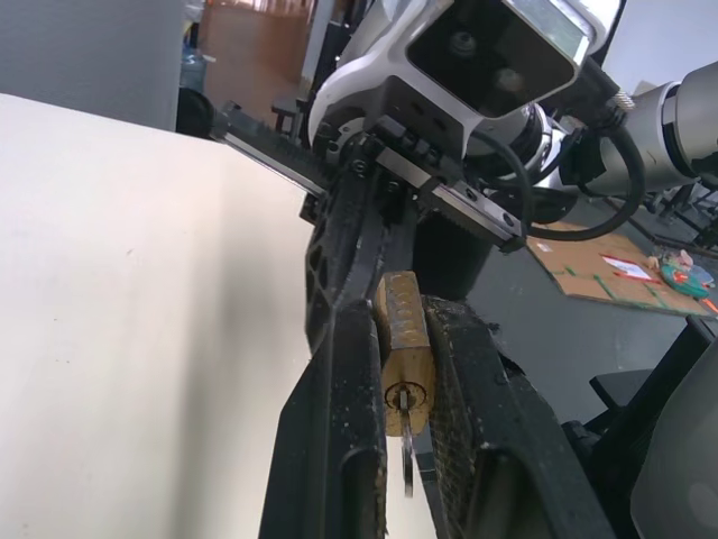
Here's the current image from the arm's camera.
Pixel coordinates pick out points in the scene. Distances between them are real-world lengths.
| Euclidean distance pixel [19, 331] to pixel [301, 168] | 0.23m |
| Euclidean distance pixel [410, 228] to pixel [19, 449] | 0.22m |
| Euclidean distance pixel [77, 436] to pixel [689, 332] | 0.66m |
